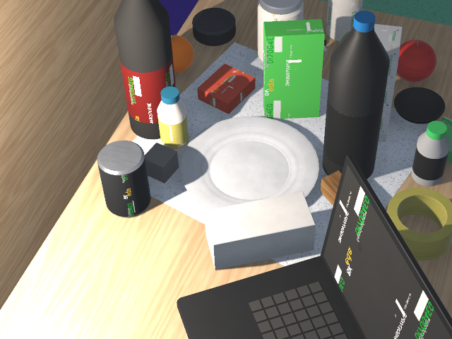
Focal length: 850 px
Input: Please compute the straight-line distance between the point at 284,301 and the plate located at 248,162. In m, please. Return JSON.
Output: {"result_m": 0.29}
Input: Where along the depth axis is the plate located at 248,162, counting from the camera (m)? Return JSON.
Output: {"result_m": 1.45}
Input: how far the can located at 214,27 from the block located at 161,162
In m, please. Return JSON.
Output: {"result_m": 0.37}
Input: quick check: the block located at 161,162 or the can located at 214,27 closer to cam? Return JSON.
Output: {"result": "block"}
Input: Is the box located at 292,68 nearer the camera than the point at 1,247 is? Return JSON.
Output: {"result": true}
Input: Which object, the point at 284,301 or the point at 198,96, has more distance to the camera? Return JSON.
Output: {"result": "point at 198,96"}
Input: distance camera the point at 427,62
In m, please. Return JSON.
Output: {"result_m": 1.53}
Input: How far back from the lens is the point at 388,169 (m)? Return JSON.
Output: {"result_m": 1.43}
